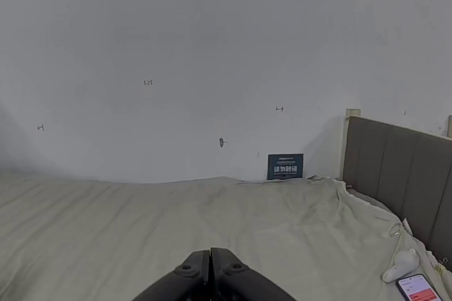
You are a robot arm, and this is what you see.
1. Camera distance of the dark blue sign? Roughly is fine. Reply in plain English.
Its depth is about 1.19 m.
